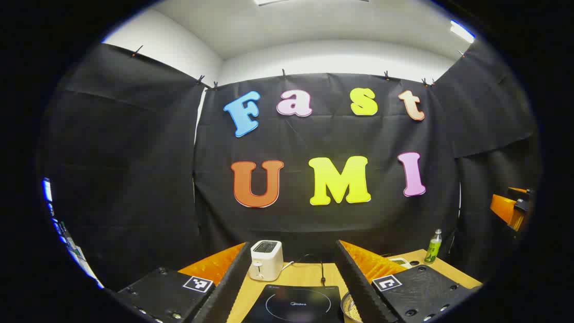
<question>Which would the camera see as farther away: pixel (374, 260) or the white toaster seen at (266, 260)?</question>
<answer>The white toaster seen at (266, 260)</answer>
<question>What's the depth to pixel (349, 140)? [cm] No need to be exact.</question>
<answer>About 95 centimeters</answer>
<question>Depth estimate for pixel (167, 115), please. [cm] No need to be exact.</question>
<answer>About 86 centimeters</answer>
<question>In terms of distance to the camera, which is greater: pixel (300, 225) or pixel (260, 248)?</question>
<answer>Pixel (300, 225)</answer>
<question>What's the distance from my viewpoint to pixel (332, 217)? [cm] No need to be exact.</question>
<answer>About 84 centimeters</answer>
